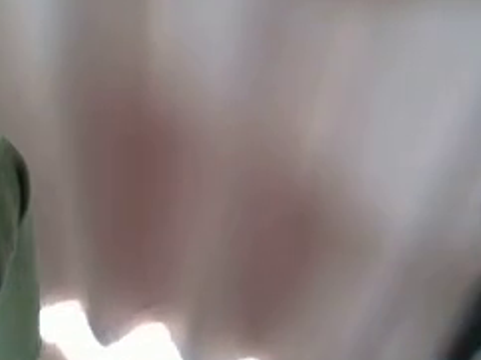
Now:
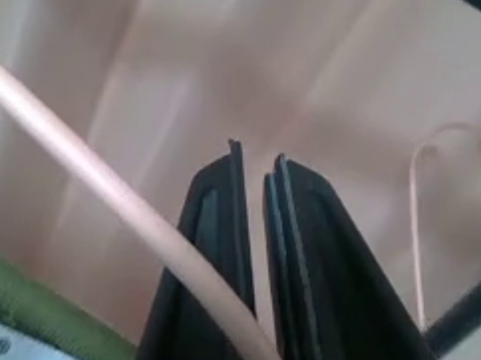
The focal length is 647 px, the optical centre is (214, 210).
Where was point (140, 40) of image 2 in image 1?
out of view
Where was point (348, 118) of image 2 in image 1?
out of view
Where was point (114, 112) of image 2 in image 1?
[151, 14]
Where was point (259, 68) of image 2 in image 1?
out of view
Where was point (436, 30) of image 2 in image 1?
out of view
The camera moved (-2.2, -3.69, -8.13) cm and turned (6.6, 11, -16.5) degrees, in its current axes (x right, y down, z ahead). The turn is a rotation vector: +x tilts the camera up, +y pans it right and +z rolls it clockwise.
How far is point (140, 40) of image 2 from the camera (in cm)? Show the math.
Same point in image 1: out of view, so can't triangulate
Depth by eye ≈ 61.7 cm
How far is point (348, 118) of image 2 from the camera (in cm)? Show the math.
Same point in image 1: out of view, so can't triangulate
Depth by eye ≈ 59.6 cm
